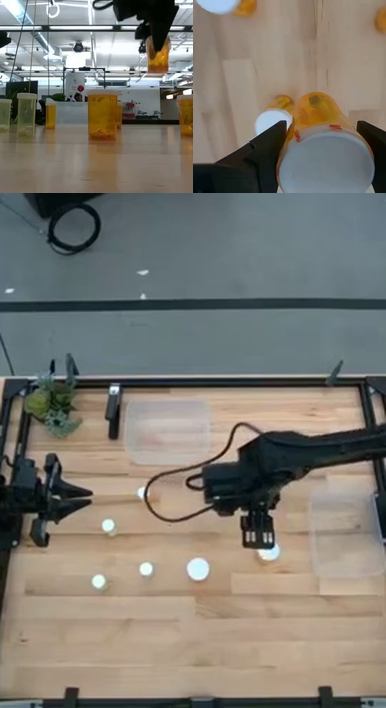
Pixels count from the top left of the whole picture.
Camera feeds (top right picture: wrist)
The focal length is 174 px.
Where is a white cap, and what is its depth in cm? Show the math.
Position in the image: (326, 161)
Endpoints: (281, 162), (373, 162)
Size in the image = 373 - 281 = 92 px
True size ≈ 4.0 cm
Distance from the camera = focal length * true size / size in the image = 174 * 4.0 / 92 = 7.6 cm
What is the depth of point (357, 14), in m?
0.22
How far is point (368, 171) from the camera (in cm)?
7.8
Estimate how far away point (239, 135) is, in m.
0.28
